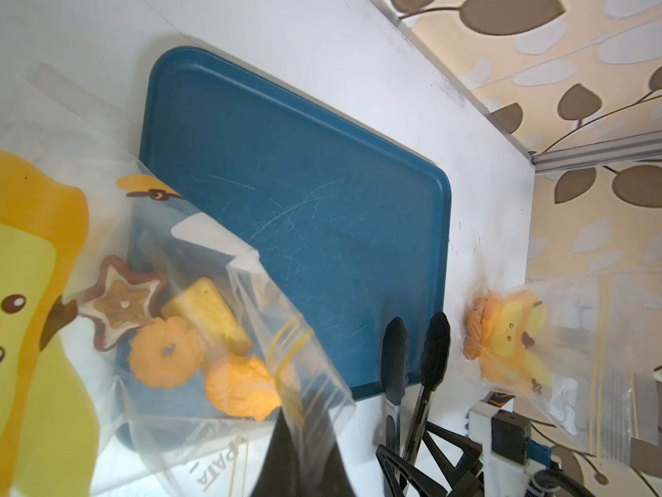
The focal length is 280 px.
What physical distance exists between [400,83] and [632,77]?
14.28 inches

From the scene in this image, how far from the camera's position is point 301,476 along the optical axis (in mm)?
62

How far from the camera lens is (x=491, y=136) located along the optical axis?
519mm

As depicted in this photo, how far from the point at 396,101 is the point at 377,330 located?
0.848ft

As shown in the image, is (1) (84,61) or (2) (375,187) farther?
(2) (375,187)

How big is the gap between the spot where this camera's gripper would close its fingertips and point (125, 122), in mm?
194

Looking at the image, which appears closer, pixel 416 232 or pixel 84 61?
pixel 84 61

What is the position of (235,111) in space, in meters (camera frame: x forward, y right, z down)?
(0.212, -0.077, -0.101)

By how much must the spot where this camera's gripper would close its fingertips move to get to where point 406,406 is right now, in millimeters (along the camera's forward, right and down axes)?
(278, 105, 142)

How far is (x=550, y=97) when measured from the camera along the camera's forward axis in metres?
0.496

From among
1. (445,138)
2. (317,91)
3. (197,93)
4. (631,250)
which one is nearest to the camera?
(197,93)

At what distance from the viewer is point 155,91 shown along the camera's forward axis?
0.175m

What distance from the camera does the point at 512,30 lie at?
0.379m

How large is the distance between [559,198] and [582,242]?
0.101 m

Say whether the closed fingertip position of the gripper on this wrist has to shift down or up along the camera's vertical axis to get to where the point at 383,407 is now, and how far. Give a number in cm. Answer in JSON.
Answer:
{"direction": "down", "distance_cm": 13.3}

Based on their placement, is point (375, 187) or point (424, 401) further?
point (424, 401)

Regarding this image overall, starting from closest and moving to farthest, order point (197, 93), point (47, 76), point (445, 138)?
point (47, 76) → point (197, 93) → point (445, 138)

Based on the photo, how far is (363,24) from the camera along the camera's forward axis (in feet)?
1.009

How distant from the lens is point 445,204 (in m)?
0.409

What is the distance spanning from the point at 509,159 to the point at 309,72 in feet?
1.554

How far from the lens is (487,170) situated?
51.2 cm

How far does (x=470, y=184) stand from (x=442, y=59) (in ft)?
0.596

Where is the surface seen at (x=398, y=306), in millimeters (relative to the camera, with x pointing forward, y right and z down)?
(353, 81, 67)

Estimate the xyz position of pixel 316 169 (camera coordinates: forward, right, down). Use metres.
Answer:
(0.265, -0.015, -0.071)

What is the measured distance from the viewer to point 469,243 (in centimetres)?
47.5

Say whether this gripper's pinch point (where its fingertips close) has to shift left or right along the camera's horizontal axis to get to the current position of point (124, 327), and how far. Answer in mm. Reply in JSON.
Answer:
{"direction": "left", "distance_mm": 103}

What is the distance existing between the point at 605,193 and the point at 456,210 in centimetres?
40.5
